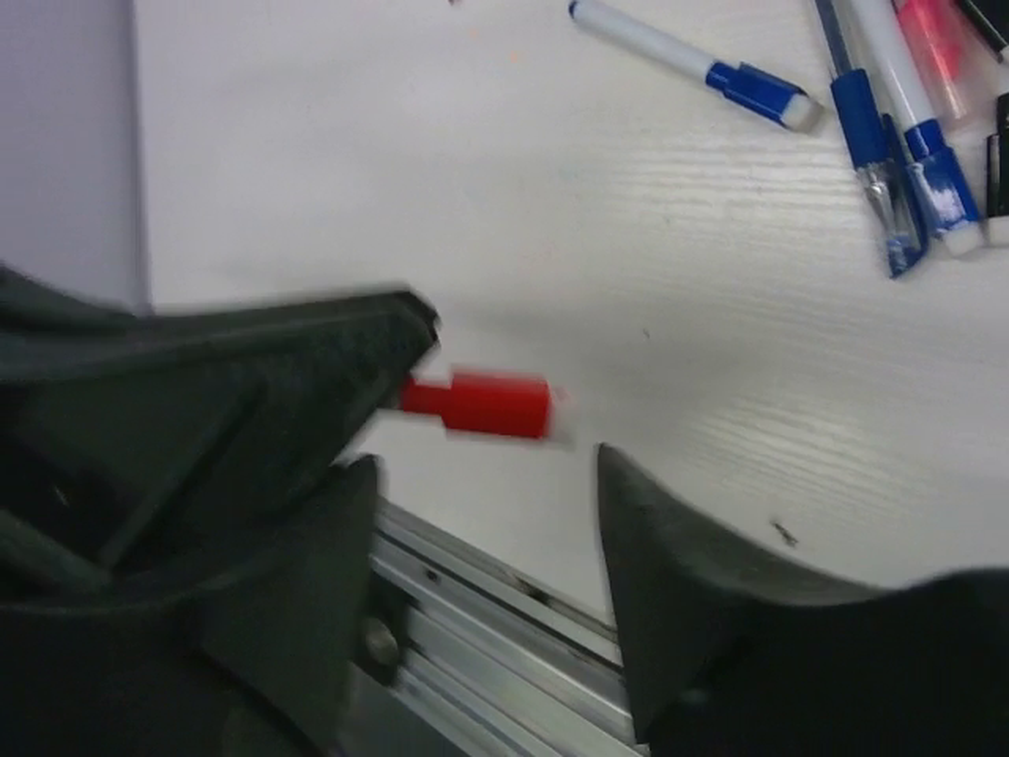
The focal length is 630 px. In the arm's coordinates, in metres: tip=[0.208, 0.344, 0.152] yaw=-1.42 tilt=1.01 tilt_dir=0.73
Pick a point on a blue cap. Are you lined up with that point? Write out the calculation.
Blue cap: at (751, 87)
Spot straight below the gripper: (706, 409)
Gap right in the picture: about 0.022 m
Gap up in the picture: about 0.111 m
Picture right, in the arm's axes = (cos(yaw), sin(yaw)) = (cos(-1.42), sin(-1.42)) = (0.150, -0.989)
Picture up, in the arm's axes = (-sin(yaw), cos(yaw)) = (0.989, 0.150)
Move = gap right * picture right + gap up * picture up = 0.022 * (0.150, -0.989) + 0.111 * (0.989, 0.150) = (0.113, -0.005) m
Goal = tip + move = (0.208, 0.344) + (0.113, -0.005) = (0.321, 0.339) m
Length of the move = sqrt(0.113^2 + (-0.005)^2) = 0.113 m
Lined up (within 0.02 m)? 0.113 >= 0.02, so no
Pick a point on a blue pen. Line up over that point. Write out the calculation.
Blue pen: at (871, 134)
Spot straight below the gripper: (706, 409)
Gap right in the picture: about 0.057 m
Gap up in the picture: about 0.089 m
Picture right, in the arm's axes = (cos(yaw), sin(yaw)) = (cos(-1.42), sin(-1.42)) = (0.150, -0.989)
Picture up, in the arm's axes = (-sin(yaw), cos(yaw)) = (0.989, 0.150)
Move = gap right * picture right + gap up * picture up = 0.057 * (0.150, -0.989) + 0.089 * (0.989, 0.150) = (0.097, -0.043) m
Goal = tip + move = (0.208, 0.344) + (0.097, -0.043) = (0.305, 0.301) m
Length of the move = sqrt(0.097^2 + (-0.043)^2) = 0.106 m
Lined up already (within 0.02 m)? 0.106 >= 0.02, so no
